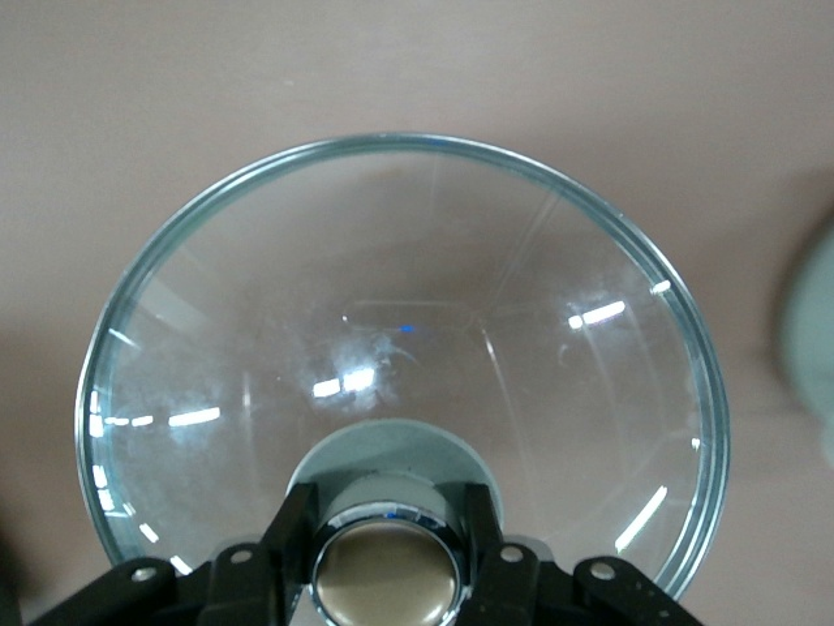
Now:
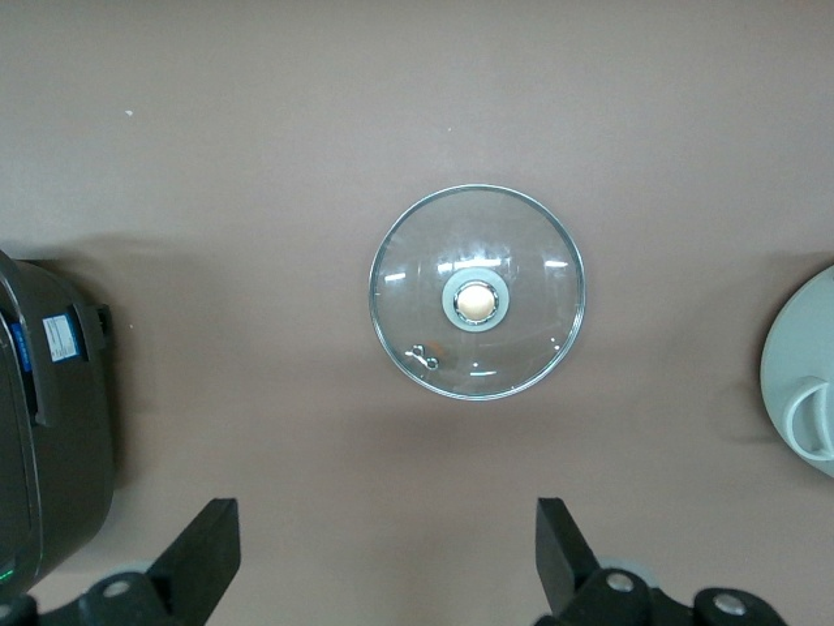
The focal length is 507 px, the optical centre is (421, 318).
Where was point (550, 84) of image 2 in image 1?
out of view
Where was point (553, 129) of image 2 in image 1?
[439, 51]
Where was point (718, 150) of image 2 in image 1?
[694, 33]
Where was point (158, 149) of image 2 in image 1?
out of view
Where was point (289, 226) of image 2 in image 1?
[110, 269]
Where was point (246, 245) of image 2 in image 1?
[64, 305]
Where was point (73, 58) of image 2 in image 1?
out of view
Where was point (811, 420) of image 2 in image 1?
out of view
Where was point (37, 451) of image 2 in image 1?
out of view
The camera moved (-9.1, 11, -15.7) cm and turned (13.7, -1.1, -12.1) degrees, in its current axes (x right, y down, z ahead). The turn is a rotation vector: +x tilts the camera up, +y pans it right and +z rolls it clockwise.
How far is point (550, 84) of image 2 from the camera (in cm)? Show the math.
In image 1: out of view, so can't triangulate
Depth by eye ~ 52.6 cm
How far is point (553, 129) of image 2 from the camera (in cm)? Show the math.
In image 1: (439, 51)
Lens distortion: small
Without the rotation = (439, 51) rotated by (-13.7, 1.1, 12.1) degrees = (486, 199)
Shift in y = 199 - 129 = 70 px
Pixels from centre = 199 - 318 = -119 px
Depth = (focal length * move down - pixels from centre * move ahead) / shift = (507 * 11 - (-119) * (-15.7)) / 70 = (5577 - 1868.3) / 70 = 3708.7 / 70 = 53.0 cm
